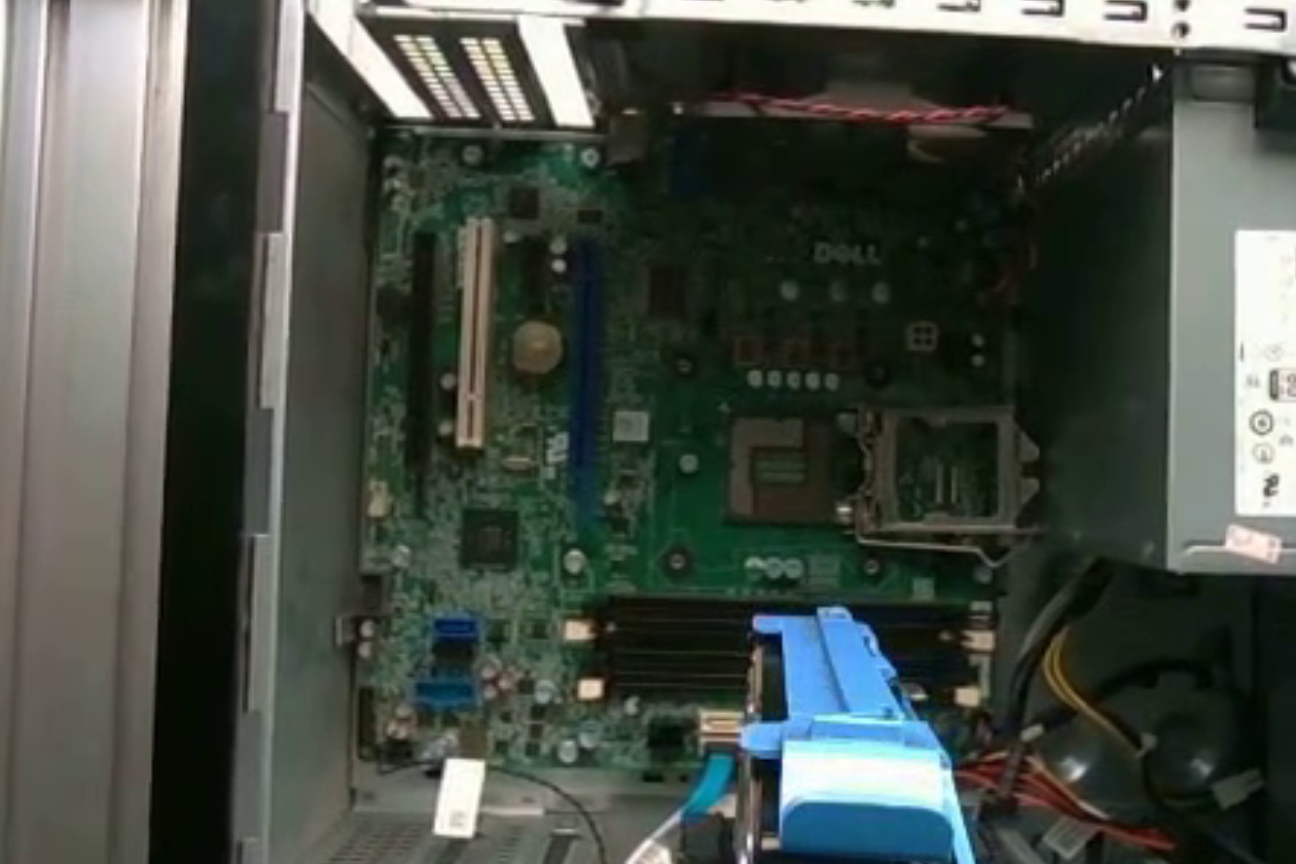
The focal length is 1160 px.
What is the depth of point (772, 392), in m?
0.44
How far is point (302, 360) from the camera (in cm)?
36.9
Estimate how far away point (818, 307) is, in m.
0.45
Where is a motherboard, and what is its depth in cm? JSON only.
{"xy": [690, 386], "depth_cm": 44.3}
